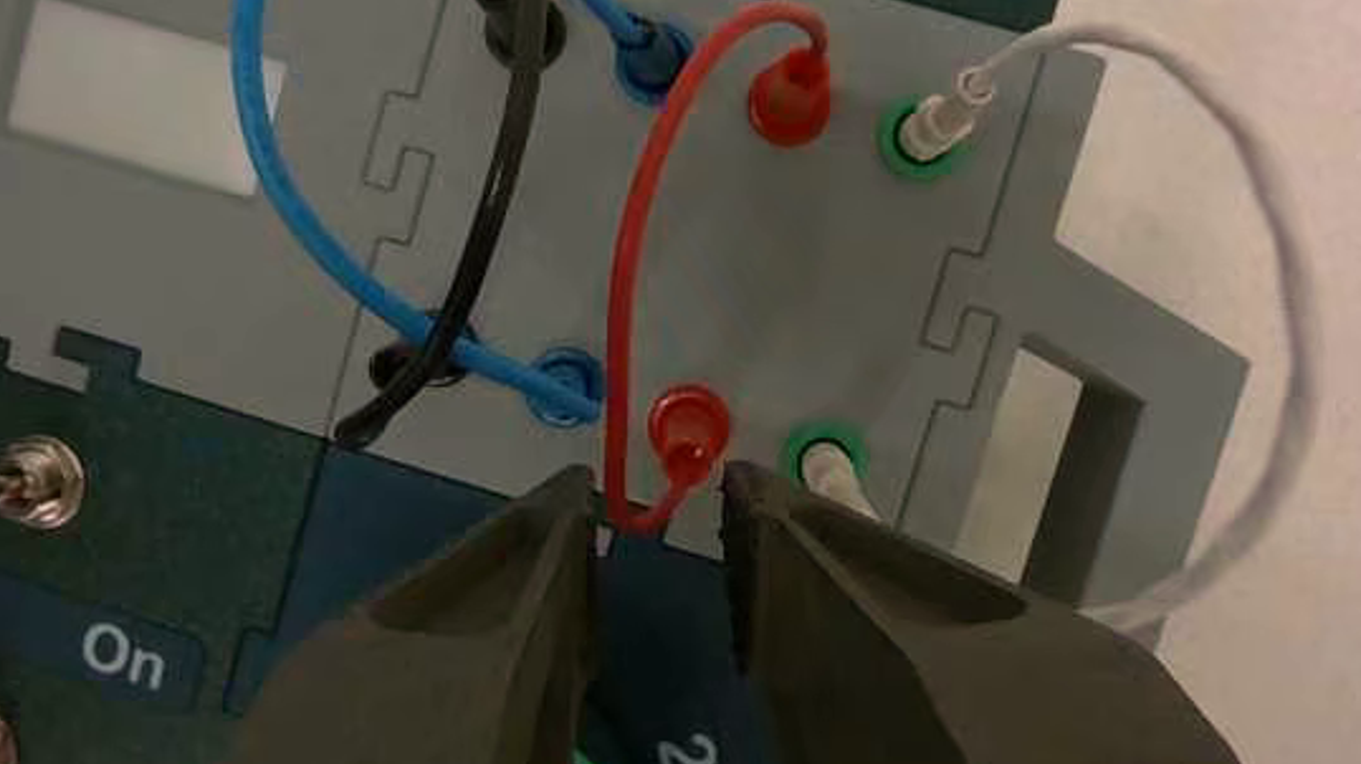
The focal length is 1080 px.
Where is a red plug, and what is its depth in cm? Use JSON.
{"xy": [790, 89], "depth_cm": 17.3}
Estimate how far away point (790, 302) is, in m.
0.183
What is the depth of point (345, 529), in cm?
19.2
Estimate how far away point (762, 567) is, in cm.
11.8
